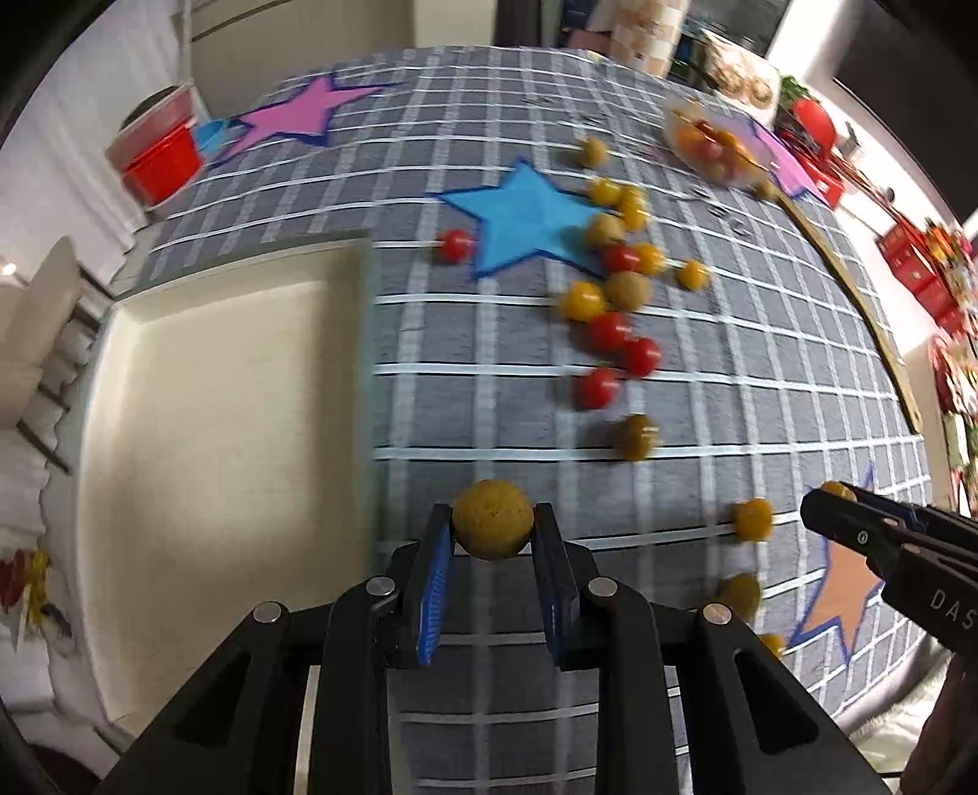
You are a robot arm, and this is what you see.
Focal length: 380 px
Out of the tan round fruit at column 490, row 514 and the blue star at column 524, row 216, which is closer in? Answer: The tan round fruit
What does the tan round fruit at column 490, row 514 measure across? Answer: Around 25 millimeters
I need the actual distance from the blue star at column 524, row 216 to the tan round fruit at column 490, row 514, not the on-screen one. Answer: Around 201 millimeters
